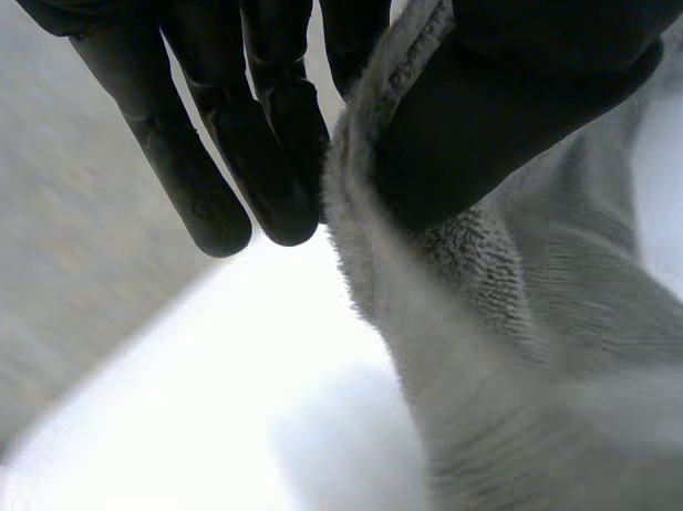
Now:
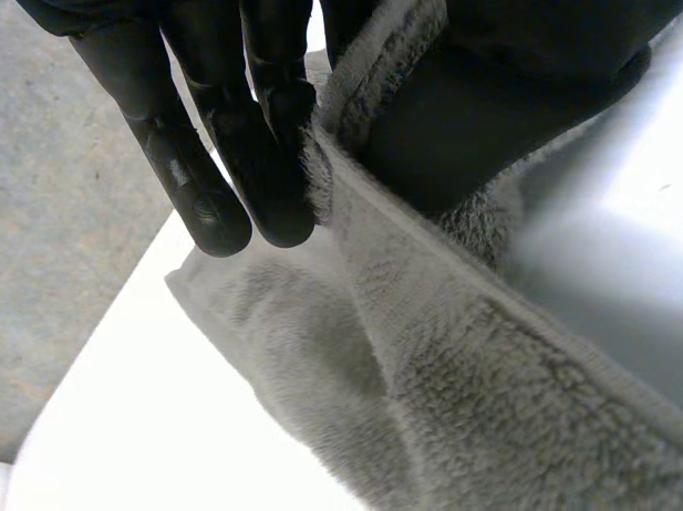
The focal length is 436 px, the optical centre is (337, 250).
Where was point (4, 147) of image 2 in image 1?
[90, 199]
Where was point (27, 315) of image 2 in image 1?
[58, 336]
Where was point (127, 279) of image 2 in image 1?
[148, 324]
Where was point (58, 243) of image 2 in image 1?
[103, 283]
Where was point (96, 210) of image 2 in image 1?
[143, 263]
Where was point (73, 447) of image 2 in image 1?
[75, 471]
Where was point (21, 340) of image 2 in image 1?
[46, 356]
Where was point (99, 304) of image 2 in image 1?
[118, 340]
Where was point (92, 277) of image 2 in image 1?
[120, 316]
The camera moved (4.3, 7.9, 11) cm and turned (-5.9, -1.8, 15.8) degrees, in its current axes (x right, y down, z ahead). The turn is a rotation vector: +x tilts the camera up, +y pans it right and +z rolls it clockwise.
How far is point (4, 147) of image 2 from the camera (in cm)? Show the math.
In image 1: (90, 199)
Lens distortion: small
Corrected for the turn = (90, 199) rotated by (5.9, 1.8, -15.8) degrees = (95, 222)
Parallax in x = 95 - 4 = 91 px
Pixels from centre = 95 - 337 = -242 px
Depth = (focal length × move right - pixels from centre × move ahead) / parallax = (436 × 4.3 - (-242) × 11) / 91 = (1874.8 - (-2662)) / 91 = 4536.8 / 91 = 49.9 cm
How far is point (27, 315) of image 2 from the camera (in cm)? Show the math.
In image 1: (58, 336)
Lens distortion: small
Corrected for the turn = (58, 336) rotated by (5.9, 1.8, -15.8) degrees = (109, 357)
Parallax in x = 109 - 27 = 82 px
Pixels from centre = 109 - 337 = -228 px
Depth = (focal length × move right - pixels from centre × move ahead) / parallax = (436 × 4.3 - (-228) × 11) / 82 = (1874.8 - (-2508)) / 82 = 4382.8 / 82 = 53.4 cm
